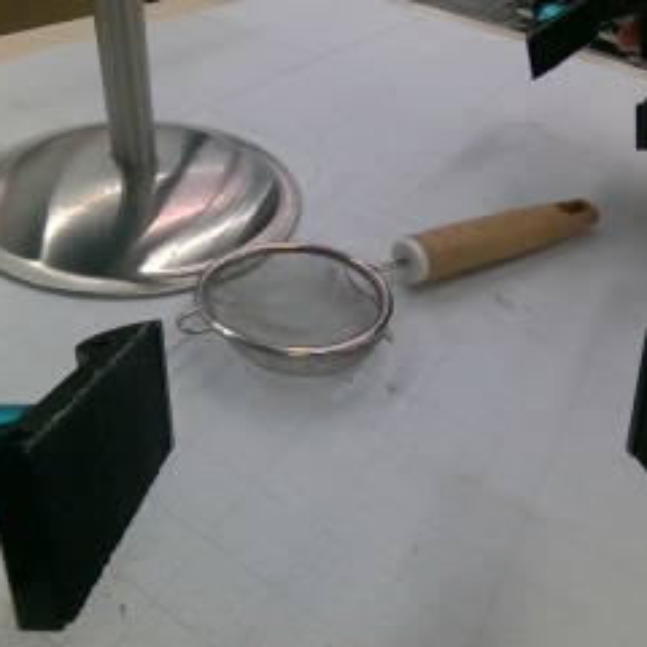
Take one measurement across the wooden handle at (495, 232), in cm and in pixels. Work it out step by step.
Physical size ≈ 1.9 cm
Edge pixels: (491, 217), (502, 259)
Size in pixels = sqrt((502 - 491)^2 + (259 - 217)^2) = 43 px
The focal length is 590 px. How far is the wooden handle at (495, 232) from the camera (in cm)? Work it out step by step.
Distance from the camera = focal length * physical size / size in pixels = 590 * 1.9 / 43 = 26.1 cm
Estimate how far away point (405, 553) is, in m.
0.16
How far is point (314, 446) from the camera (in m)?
0.18
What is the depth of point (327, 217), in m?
0.28
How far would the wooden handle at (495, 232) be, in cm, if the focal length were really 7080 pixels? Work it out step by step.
Distance from the camera = focal length * physical size / size in pixels = 7080 * 1.9 / 43 = 312.8 cm
